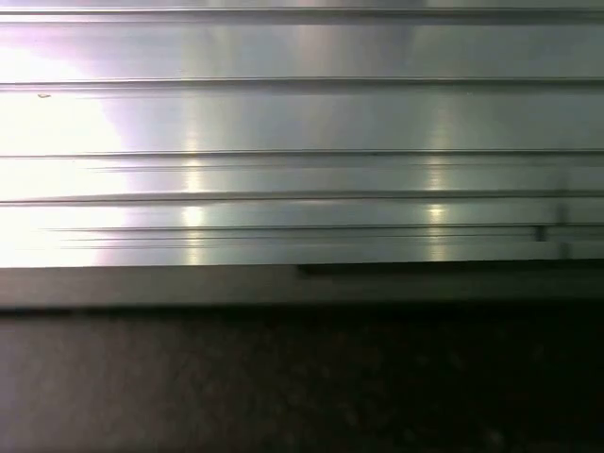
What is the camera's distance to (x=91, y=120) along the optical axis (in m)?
0.205

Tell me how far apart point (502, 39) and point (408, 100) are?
60mm

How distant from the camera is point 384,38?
20.2 centimetres

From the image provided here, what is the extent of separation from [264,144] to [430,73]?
0.326 feet

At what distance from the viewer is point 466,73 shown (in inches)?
8.00

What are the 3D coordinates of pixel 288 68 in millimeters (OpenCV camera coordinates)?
(-7, -88, 200)

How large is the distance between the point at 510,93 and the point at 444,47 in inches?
1.86

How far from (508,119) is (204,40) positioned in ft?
0.579

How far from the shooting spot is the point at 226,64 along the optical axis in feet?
0.654

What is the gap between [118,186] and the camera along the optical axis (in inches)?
8.62

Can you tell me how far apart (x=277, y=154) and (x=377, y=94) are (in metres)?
0.064

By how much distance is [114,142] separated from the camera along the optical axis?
20.7 centimetres

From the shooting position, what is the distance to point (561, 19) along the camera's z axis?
0.201 m

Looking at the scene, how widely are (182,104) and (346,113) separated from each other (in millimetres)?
90

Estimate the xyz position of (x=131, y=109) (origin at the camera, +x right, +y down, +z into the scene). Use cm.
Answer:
(-9.3, -6.6, 20.2)

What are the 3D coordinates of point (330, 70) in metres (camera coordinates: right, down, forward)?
(0.016, -0.087, 0.201)

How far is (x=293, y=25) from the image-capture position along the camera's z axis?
7.89 inches

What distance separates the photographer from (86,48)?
198 millimetres
